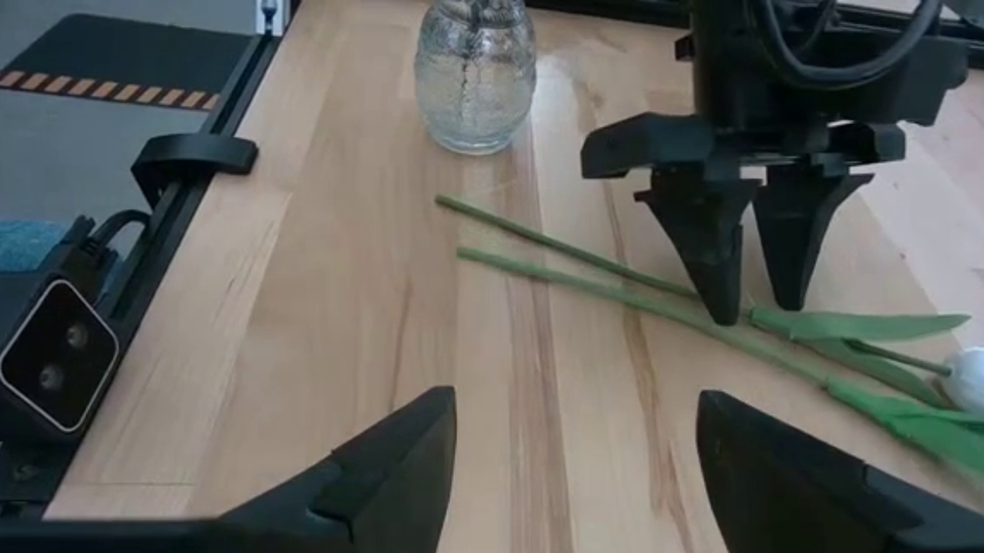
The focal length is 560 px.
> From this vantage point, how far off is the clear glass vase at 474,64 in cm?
30.4 centimeters
